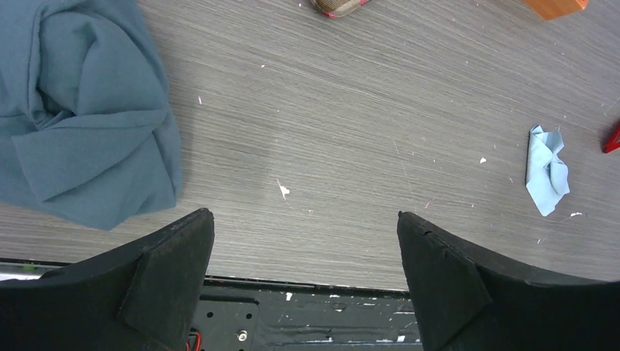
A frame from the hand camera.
[INFO] the cloth at <91, 140> offset from the fingertips along pointing direction: 58 mm
[INFO] the cloth at <91, 140> lateral side vs the fingertips: left
